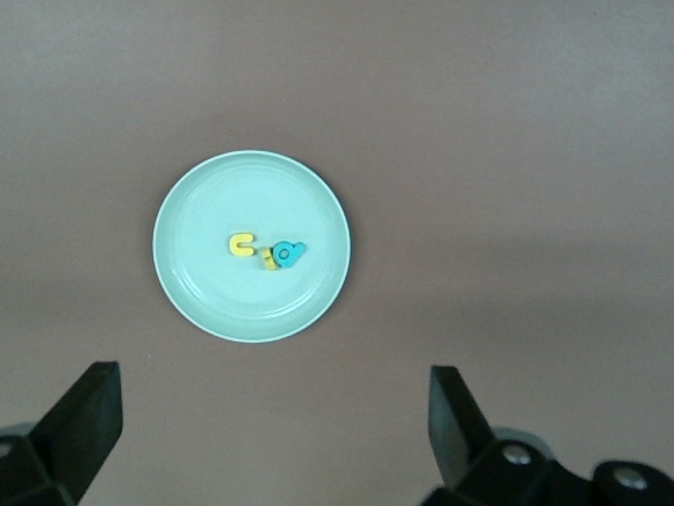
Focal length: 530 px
> Is the blue plate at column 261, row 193 beyond where the jaws end up after a 200 millimetres advance along their pointing direction? (Y/N)
Y
> which way to nudge the arm for the blue plate, left or right
left
